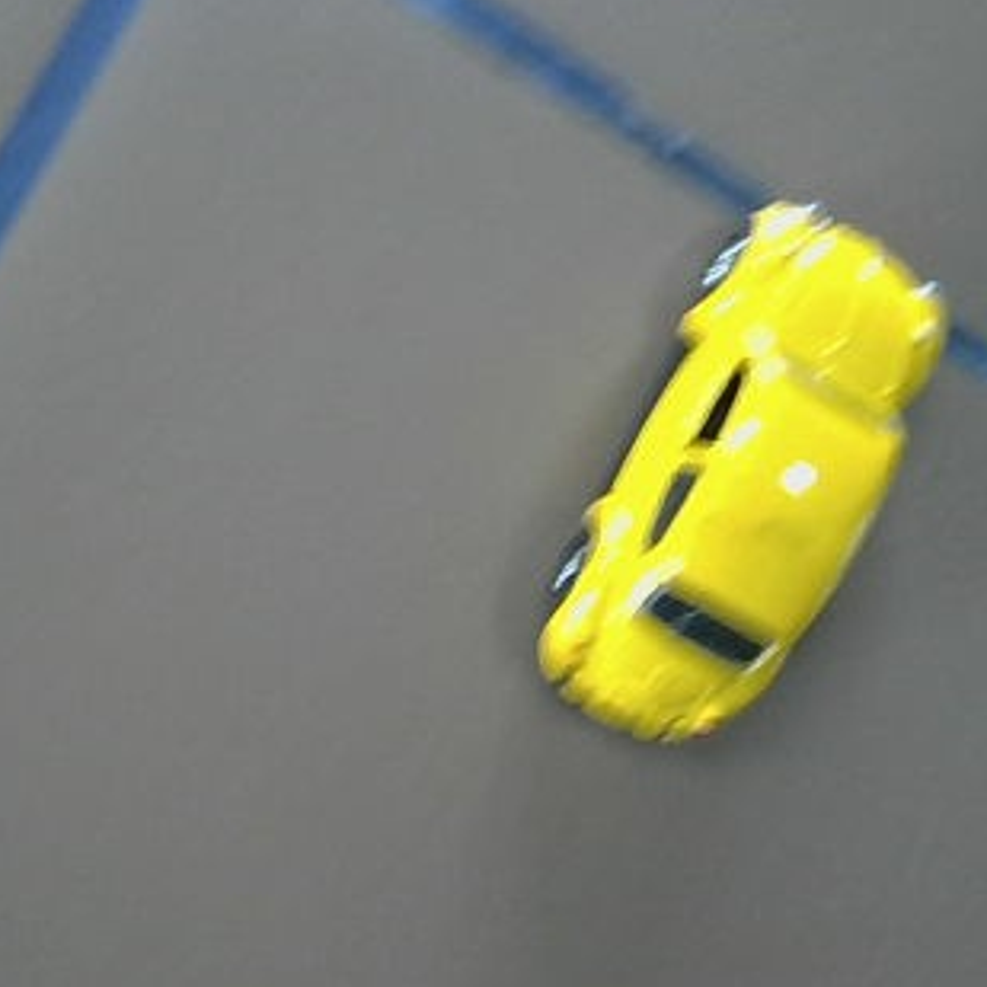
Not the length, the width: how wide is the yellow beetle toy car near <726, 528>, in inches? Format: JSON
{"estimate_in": 1.9}

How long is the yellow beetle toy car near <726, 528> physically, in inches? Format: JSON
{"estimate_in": 4.3}

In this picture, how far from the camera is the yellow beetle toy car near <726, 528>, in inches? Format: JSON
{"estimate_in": 11.3}

